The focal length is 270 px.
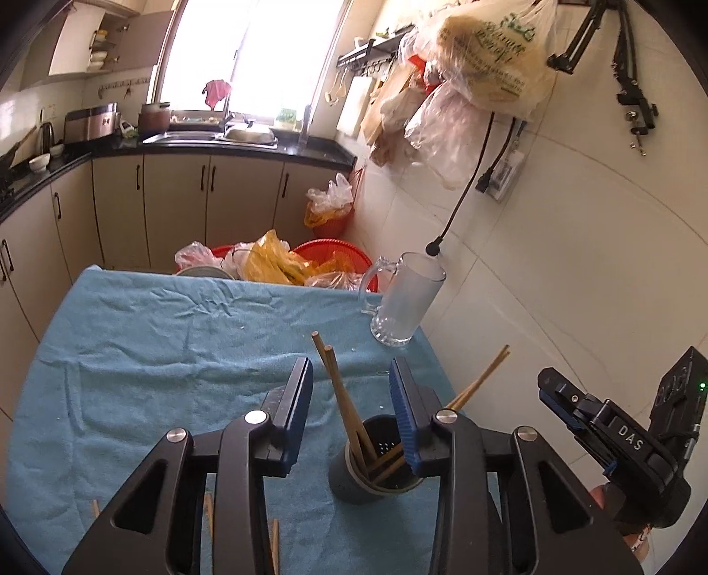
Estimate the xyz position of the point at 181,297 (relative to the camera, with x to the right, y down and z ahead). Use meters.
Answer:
(-0.289, 0.004, 0.397)

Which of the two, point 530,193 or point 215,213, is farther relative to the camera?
point 215,213

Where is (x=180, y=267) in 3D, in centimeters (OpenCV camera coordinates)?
(-52.8, -8.3, 71.5)

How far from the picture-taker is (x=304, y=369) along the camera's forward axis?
109 mm

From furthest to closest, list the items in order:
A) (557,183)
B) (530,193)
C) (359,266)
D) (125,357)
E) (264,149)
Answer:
(264,149) > (359,266) > (530,193) > (557,183) > (125,357)

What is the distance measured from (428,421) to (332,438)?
26.7 cm

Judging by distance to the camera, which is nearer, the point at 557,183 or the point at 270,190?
the point at 557,183

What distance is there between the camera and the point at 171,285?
40.7 cm

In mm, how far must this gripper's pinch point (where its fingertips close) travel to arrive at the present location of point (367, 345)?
328

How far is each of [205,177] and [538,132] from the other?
131.1 cm

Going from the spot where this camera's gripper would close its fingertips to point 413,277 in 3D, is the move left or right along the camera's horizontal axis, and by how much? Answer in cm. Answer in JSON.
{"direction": "right", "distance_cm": 9.2}

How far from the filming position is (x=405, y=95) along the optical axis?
658 mm

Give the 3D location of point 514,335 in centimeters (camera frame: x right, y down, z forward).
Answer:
(30.3, 7.6, 43.7)

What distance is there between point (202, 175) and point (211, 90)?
568 millimetres

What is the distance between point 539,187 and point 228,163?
123.5cm

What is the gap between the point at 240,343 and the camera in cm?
37.5

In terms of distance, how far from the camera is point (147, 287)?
0.381 m

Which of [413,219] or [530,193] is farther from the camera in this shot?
[413,219]

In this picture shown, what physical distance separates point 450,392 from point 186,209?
1.380 meters

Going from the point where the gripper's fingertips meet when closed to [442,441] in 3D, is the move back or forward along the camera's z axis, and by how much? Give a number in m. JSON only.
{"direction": "back", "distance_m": 0.056}

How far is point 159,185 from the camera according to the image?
3.337 ft

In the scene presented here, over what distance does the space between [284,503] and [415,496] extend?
16.0cm

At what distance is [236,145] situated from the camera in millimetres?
1071

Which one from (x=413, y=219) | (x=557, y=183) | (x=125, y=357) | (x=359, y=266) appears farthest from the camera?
(x=359, y=266)

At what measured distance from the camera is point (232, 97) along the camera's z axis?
128.5 centimetres

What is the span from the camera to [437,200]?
2.184ft

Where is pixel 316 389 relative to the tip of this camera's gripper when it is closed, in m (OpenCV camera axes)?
(-0.049, 0.095, 0.225)
